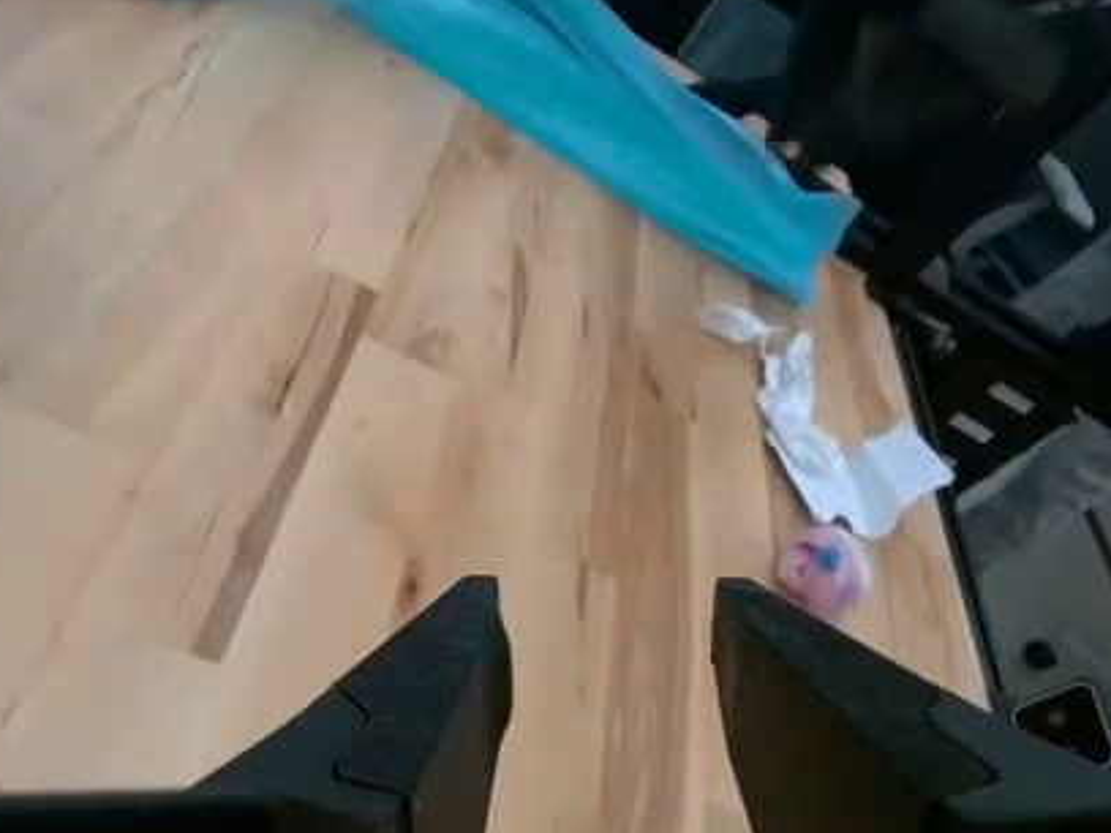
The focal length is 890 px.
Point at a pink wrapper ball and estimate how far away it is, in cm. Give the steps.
Position in the image: (826, 564)
Opposite edges: (795, 541), (856, 603)
Size in pixels = sqrt((856 - 795)**2 + (603 - 541)**2) = 87 px
Real size ~ 4.0 cm
Distance = focal length * real size / size in pixels = 890 * 4.0 / 87 = 40.9 cm
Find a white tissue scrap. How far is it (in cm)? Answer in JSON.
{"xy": [861, 485], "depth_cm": 49.1}
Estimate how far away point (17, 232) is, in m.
0.318
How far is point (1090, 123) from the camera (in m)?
0.669
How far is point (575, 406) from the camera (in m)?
0.423
